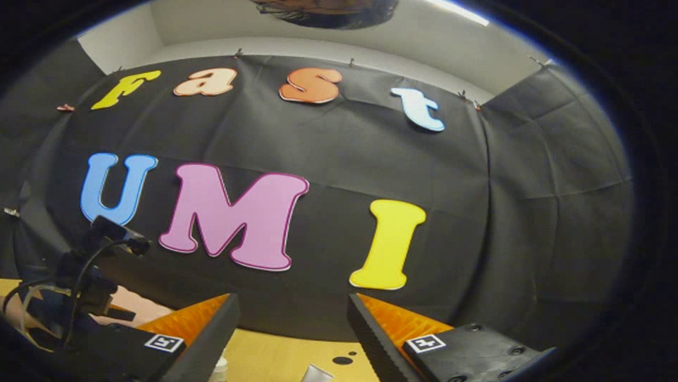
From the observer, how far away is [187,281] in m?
0.425

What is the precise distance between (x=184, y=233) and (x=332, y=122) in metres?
0.549

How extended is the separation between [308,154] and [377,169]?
19.7 centimetres

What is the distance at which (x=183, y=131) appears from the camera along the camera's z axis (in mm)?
515

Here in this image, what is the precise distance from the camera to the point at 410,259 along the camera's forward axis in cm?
56.4

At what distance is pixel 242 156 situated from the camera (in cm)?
53.2

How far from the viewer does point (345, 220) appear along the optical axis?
21.50 inches

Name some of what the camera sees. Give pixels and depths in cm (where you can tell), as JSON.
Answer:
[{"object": "pump bottle", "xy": [219, 373]}, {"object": "table", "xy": [264, 378], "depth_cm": 28.0}]

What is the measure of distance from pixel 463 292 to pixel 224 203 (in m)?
0.845

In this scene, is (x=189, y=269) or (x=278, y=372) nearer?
(x=278, y=372)

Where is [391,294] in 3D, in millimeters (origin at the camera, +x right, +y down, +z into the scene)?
(169, 323, 536)

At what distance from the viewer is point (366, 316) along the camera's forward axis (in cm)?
10.1

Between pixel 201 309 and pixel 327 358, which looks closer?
pixel 201 309

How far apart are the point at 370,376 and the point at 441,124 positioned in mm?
974

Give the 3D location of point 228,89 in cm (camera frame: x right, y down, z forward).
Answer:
(-34.3, -42.4, 58.4)

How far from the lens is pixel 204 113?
54.5 cm

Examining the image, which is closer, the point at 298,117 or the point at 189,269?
the point at 189,269

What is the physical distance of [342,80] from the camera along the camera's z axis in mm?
686
